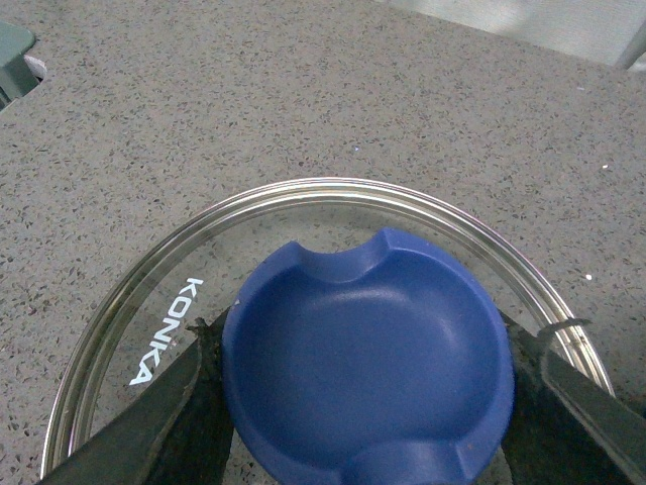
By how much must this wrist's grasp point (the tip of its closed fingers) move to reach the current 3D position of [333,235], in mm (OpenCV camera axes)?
(-5, -25, 92)

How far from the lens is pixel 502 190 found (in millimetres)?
221

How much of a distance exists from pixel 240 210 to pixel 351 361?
0.09 metres

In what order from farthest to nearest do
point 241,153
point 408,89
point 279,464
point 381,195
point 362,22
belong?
point 362,22
point 408,89
point 241,153
point 381,195
point 279,464

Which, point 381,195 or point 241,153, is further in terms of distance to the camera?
point 241,153

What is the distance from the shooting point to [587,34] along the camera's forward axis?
0.959 ft

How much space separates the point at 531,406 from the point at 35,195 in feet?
0.74

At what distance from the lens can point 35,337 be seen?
0.16 meters

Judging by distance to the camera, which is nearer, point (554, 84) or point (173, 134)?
point (173, 134)

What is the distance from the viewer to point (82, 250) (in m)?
0.18

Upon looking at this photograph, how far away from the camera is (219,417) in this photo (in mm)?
81

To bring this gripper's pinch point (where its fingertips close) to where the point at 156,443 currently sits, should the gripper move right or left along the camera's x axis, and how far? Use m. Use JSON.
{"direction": "left", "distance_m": 0.035}

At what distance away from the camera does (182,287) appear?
0.560 feet

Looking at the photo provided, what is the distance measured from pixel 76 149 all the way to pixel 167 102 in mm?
57

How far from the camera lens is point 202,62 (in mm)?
263

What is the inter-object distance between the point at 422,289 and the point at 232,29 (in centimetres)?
27.1

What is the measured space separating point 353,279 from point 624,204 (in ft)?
0.70

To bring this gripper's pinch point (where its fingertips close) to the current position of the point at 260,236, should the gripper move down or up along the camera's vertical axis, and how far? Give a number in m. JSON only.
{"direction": "up", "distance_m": 0.024}

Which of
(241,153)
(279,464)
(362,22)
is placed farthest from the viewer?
(362,22)

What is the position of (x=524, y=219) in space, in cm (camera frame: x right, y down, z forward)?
(10.6, -1.6, 21.1)

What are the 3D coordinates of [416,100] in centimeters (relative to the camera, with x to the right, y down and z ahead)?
(6.0, -9.5, 25.8)

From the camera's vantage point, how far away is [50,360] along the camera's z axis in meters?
0.15

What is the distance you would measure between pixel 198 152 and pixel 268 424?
6.96 inches

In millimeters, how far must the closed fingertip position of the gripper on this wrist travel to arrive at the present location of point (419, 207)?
74

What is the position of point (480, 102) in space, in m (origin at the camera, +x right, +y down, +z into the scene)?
(0.104, -0.096, 0.263)

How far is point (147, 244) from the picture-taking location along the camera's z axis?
0.18 m

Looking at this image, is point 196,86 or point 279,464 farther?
point 196,86
